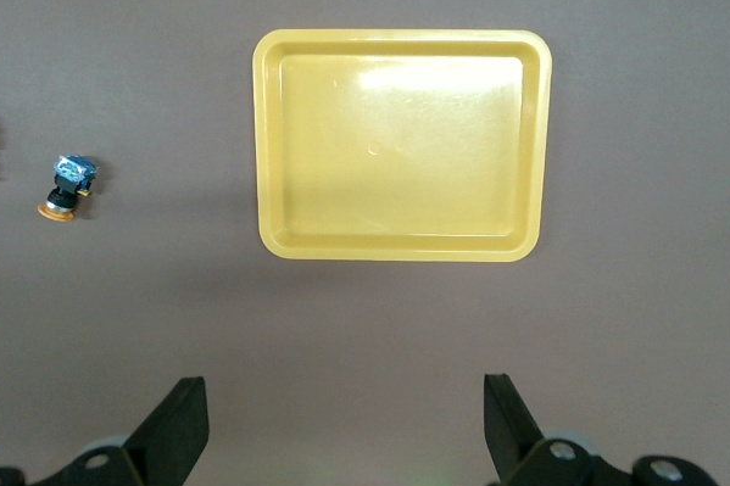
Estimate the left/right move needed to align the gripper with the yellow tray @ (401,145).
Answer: 4.4 cm right
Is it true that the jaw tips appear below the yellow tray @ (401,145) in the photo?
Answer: yes
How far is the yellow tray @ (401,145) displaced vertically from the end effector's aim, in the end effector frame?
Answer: 9.3 cm up
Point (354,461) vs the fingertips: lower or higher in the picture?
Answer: lower
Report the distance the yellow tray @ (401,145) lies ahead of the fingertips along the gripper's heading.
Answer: about 41.2 cm
